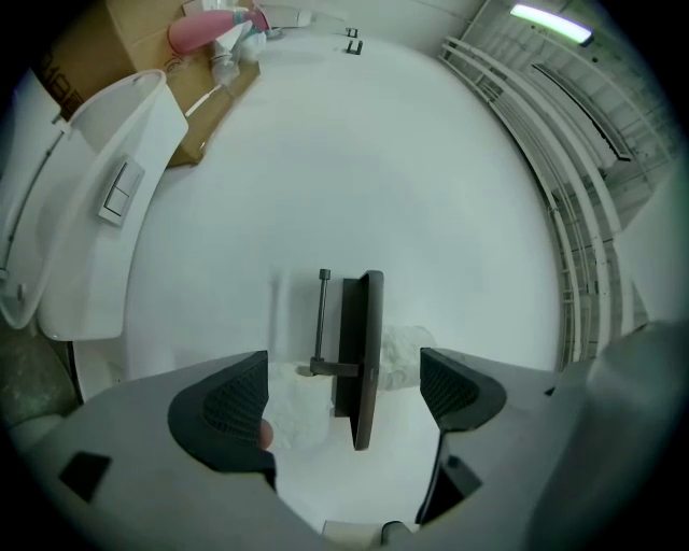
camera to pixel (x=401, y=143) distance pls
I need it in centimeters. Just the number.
41.8
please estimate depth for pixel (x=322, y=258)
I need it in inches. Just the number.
12.3
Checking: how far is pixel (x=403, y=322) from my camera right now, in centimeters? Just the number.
32.1
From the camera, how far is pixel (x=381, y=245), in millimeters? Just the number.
339
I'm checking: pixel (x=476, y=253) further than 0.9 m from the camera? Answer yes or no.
No
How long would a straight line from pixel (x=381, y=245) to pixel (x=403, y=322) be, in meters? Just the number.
0.168
